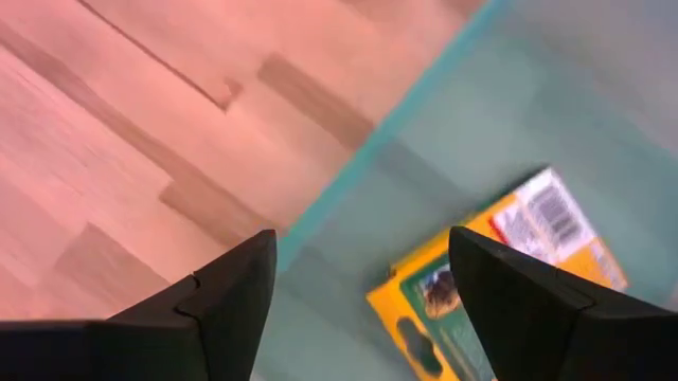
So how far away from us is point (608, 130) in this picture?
Approximately 18.2cm.
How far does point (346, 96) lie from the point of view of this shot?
18.2cm, roughly.
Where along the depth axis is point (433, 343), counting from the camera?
16.3cm from the camera.
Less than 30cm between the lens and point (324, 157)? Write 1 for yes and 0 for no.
1
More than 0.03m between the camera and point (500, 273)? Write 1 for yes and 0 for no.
1
